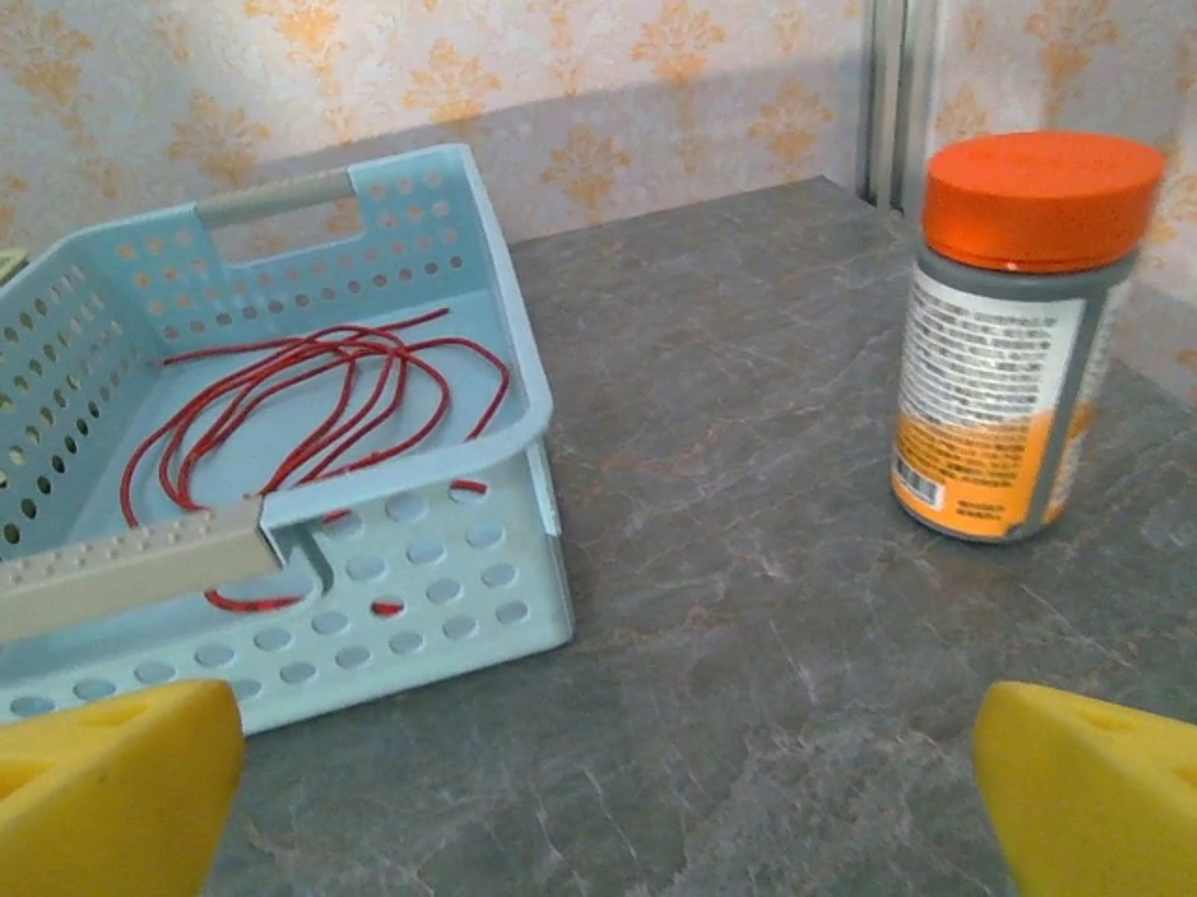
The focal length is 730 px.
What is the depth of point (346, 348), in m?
0.388
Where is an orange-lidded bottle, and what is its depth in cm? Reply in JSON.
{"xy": [1020, 337], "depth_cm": 17.9}
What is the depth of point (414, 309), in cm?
41.9
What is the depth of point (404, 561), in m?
0.175
